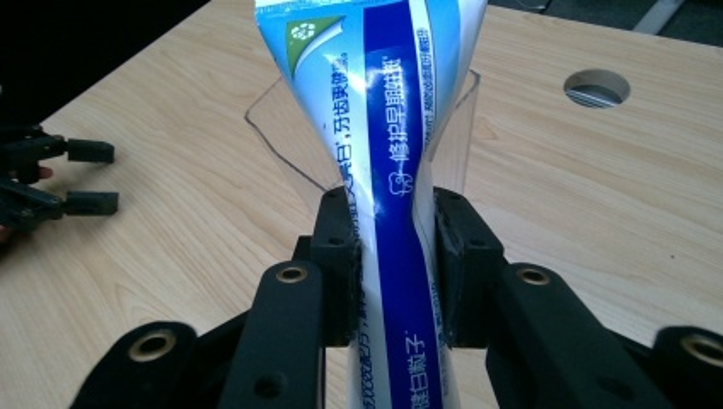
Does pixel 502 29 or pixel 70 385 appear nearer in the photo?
pixel 70 385

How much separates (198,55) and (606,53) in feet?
1.527

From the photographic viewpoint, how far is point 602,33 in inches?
13.73

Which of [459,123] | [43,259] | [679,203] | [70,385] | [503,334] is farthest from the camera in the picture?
[43,259]

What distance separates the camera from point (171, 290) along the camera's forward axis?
293mm

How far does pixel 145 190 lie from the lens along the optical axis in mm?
367

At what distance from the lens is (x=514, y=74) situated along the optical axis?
1.127 ft

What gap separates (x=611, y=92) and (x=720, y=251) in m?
0.159

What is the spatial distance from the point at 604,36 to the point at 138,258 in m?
0.471

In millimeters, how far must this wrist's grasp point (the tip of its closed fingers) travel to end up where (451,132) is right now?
95

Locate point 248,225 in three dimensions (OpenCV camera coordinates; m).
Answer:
(-0.094, 0.017, 0.312)

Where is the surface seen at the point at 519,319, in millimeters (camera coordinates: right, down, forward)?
(28, 20, 64)

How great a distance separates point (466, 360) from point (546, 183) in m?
0.143

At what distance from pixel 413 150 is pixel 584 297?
201 millimetres

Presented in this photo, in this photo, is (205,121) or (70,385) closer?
(70,385)

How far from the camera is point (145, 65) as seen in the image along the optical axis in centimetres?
50.0

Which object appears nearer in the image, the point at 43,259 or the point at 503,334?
the point at 503,334

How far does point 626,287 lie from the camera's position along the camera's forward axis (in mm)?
223

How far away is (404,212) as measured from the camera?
8.3 cm

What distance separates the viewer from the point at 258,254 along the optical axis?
294 millimetres

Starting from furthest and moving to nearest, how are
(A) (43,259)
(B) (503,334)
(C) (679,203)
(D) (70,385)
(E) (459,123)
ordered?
1. (A) (43,259)
2. (D) (70,385)
3. (C) (679,203)
4. (E) (459,123)
5. (B) (503,334)

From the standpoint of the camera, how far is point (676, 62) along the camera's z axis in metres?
0.312

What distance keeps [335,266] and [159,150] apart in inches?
15.19

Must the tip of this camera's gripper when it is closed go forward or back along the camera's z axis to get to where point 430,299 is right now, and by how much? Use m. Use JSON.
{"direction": "back", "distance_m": 0.029}

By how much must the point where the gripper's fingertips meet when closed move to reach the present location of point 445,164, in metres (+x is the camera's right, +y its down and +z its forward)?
(0.039, -0.031, 0.094)

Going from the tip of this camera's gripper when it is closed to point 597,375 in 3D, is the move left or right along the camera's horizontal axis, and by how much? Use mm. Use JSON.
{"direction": "right", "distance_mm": 23}

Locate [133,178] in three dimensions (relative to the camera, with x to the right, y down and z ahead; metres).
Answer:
(-0.233, -0.028, 0.379)
